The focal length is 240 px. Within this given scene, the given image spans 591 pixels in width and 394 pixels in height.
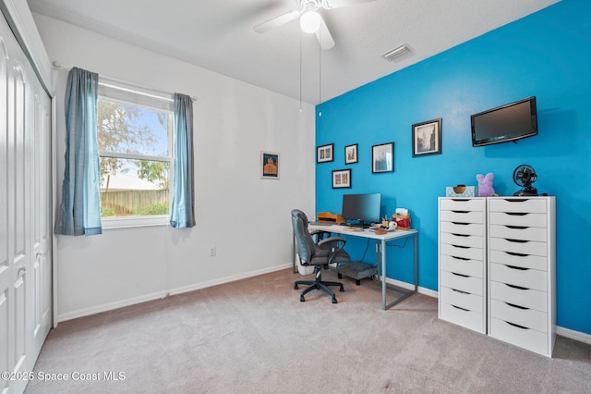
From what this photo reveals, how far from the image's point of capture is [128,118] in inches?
105

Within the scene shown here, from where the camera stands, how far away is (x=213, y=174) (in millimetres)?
3188

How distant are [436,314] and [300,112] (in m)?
3.39

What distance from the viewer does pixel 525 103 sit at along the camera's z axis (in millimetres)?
2023

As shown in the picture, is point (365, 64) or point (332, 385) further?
point (365, 64)

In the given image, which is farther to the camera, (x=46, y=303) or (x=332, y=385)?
(x=46, y=303)

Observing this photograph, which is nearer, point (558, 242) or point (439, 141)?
point (558, 242)

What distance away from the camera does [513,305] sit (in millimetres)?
1901

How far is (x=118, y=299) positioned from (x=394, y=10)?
385 centimetres

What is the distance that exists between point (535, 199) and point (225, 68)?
341 cm

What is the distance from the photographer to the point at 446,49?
2.67 meters

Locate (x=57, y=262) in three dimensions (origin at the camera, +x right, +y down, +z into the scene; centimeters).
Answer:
(-219, 60, 222)

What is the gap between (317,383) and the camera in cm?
151

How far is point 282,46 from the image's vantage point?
104 inches

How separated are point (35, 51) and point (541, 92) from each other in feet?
12.8

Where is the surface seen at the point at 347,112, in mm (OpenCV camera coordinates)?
(816, -1322, 3781)

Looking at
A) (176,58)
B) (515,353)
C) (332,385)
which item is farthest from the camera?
(176,58)

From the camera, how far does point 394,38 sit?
2.48 metres

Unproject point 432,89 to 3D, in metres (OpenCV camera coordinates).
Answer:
(1.60, -1.25, 2.81)

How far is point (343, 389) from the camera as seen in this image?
1.46 m

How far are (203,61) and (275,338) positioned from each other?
3114 millimetres

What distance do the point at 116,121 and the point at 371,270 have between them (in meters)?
3.50

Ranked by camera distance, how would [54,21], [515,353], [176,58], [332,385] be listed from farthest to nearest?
[176,58]
[54,21]
[515,353]
[332,385]
